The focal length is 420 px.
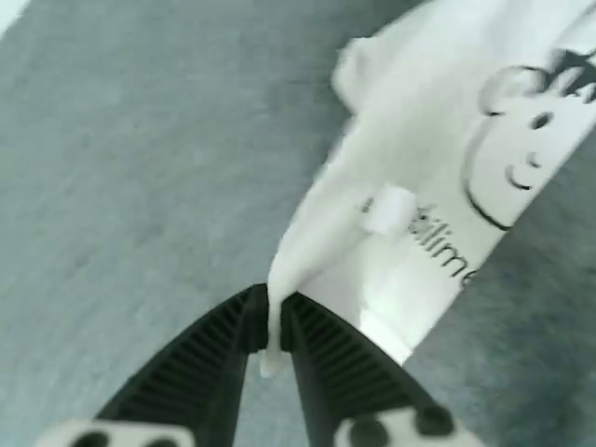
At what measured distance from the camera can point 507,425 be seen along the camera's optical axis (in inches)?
10.11

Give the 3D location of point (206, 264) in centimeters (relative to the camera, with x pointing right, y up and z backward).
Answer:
(-6.6, -3.0, -30.8)

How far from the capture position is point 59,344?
1.140 ft

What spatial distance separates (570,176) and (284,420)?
241mm

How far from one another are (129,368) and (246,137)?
0.660 ft

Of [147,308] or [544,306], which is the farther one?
[147,308]

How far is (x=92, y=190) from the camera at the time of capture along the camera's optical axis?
0.333 m

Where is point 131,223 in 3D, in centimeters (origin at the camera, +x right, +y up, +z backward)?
(-12.6, 0.1, -32.3)

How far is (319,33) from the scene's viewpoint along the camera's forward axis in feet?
0.906

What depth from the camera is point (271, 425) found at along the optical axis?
11.82 inches

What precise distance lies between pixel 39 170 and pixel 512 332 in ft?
1.215

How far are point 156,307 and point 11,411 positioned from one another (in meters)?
0.181

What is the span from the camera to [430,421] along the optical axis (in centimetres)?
7.4

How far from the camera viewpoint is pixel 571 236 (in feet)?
0.802

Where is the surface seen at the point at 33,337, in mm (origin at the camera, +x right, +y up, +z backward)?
(-221, -96, -355)

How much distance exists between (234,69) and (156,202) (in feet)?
0.370

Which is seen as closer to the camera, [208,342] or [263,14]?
[208,342]

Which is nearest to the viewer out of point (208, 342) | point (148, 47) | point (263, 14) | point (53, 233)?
point (208, 342)

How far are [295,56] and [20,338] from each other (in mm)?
324

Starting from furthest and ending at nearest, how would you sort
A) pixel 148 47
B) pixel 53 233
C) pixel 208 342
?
pixel 53 233 → pixel 148 47 → pixel 208 342

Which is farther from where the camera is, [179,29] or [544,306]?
[179,29]

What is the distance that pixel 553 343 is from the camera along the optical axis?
0.819 ft

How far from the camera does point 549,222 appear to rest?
9.73 inches
